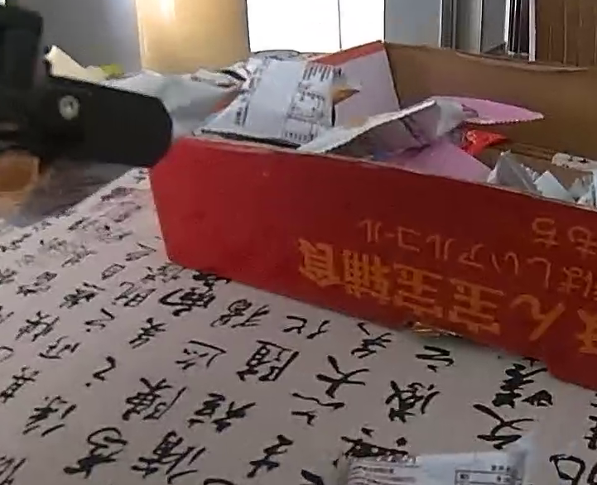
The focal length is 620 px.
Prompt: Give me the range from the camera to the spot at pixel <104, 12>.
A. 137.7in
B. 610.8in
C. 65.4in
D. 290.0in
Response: A

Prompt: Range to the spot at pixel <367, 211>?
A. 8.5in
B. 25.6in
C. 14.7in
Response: A

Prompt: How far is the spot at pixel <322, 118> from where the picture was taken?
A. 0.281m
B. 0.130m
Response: A

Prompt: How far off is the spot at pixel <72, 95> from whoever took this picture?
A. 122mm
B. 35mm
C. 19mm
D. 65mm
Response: A

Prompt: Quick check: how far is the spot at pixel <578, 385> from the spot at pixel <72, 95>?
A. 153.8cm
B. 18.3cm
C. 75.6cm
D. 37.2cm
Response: B

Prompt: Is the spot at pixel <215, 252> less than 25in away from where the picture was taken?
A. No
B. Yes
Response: B

